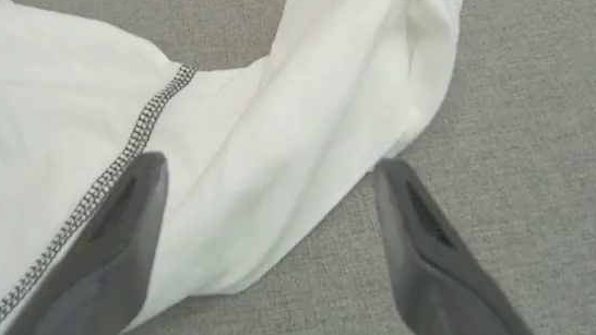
Need to know the nearer one: the bunched sleeve seen at <340, 92> or pixel <422, 322>.

pixel <422, 322>

Tell me which of pixel <311, 172> and pixel <428, 287> is more distant from the lens.

pixel <311, 172>

Which is closest to the camera between pixel <418, 163> and pixel <302, 157>?

pixel <302, 157>

Which is closer to where the photo was taken from, pixel <158, 187> or pixel <328, 31>?

pixel <158, 187>

